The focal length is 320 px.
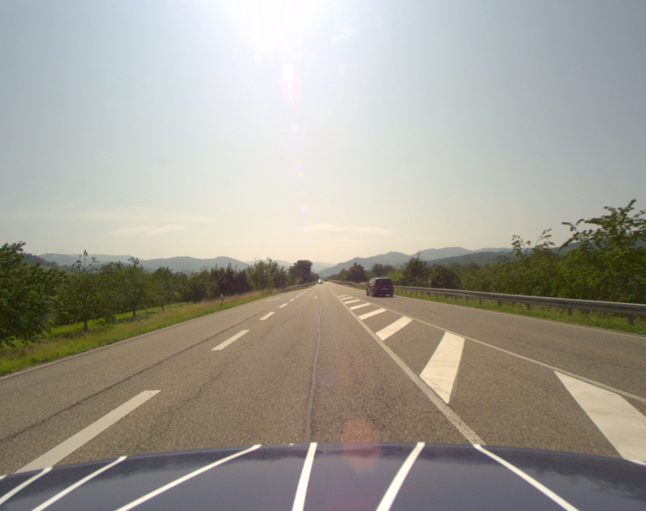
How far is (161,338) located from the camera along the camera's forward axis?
34.2 ft

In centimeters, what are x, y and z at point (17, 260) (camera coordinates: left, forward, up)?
(1777, 1798, -29)

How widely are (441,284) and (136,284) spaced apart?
37987mm

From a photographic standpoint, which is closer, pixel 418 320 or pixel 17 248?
pixel 418 320

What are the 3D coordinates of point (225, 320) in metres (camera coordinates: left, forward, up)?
(4.54, 14.38, -3.05)

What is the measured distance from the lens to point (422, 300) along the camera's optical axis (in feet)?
72.3

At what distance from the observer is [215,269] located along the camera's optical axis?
77.8m

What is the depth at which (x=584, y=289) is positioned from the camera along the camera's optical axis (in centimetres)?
1672

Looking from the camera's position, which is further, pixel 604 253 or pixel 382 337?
pixel 604 253

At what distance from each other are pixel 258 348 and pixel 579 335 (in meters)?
8.74

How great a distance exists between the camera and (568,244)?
18.3m

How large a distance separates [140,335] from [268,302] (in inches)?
567

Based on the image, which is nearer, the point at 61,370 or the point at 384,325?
the point at 61,370

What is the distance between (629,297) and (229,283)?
7215 cm

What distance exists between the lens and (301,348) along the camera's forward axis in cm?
771

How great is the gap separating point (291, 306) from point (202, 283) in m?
48.1

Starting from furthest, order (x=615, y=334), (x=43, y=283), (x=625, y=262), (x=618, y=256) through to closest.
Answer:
(x=43, y=283), (x=618, y=256), (x=625, y=262), (x=615, y=334)

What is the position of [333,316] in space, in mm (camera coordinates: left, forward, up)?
(-479, 14428, -2800)

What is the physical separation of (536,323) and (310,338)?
26.1ft

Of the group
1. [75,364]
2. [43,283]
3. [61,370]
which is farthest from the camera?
[43,283]

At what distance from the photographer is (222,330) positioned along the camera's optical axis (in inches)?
443

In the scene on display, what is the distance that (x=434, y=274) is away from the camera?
145 ft

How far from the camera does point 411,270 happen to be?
52.2 m
